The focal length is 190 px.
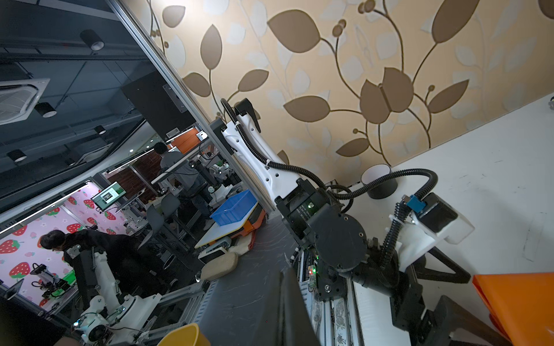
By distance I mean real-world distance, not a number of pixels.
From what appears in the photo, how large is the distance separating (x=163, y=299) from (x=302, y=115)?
3.056ft

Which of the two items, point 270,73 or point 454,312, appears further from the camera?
point 270,73

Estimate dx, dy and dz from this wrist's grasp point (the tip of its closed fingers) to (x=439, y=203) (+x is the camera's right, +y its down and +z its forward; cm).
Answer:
(18.2, -1.4, 12.9)

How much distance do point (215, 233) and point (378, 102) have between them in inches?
32.00

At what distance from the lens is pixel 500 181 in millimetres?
368

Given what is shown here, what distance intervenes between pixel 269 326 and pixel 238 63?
0.675 m

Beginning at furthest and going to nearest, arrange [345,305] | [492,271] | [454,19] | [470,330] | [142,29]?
1. [142,29]
2. [454,19]
3. [345,305]
4. [492,271]
5. [470,330]

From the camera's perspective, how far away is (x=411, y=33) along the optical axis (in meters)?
0.523

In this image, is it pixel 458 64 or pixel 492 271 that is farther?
pixel 458 64

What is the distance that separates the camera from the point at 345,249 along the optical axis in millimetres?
226

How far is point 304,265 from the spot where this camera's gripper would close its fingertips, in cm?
42.8

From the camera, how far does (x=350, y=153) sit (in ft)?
2.280

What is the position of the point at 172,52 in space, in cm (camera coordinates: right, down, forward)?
(-35.9, -36.0, 63.7)

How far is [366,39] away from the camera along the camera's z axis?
0.539 m

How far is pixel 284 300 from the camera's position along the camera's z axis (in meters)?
0.072

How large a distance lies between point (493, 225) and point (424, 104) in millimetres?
391

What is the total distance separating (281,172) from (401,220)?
18.1 centimetres

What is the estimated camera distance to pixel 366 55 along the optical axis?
556 mm

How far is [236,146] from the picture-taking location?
1.144ft

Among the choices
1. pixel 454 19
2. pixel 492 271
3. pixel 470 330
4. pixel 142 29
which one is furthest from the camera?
pixel 142 29

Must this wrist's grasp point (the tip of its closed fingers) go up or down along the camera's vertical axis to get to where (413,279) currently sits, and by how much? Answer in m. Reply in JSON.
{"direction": "down", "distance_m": 0.074}

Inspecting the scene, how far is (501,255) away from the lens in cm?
28.9

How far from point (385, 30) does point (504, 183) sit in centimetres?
43.3

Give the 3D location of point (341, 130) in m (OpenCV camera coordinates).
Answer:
(0.205, -0.125, 0.661)

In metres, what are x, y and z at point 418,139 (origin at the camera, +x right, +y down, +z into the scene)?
(0.447, -0.091, 0.633)

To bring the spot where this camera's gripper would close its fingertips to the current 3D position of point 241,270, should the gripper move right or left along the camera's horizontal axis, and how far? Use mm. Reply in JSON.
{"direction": "left", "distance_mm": 140}

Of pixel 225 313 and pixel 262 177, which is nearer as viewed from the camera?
pixel 262 177
